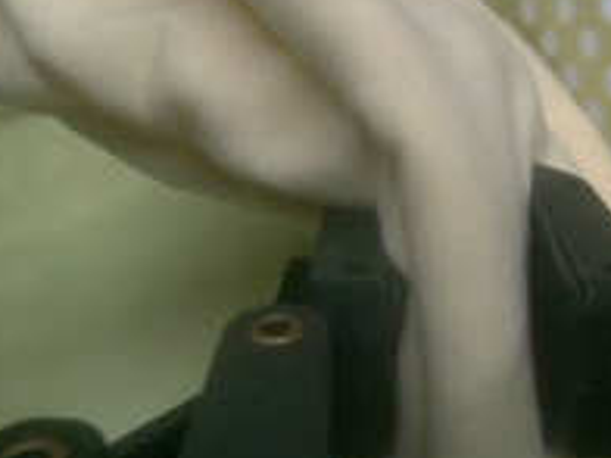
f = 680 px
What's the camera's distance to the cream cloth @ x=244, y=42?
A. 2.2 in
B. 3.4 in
B. 3.4 in

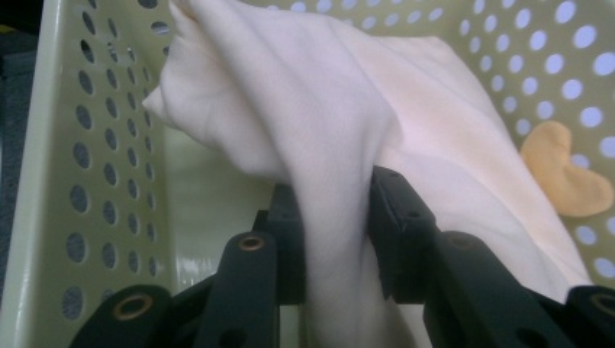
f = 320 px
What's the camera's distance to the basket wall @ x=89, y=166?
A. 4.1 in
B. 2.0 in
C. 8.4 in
A. 4.1 in

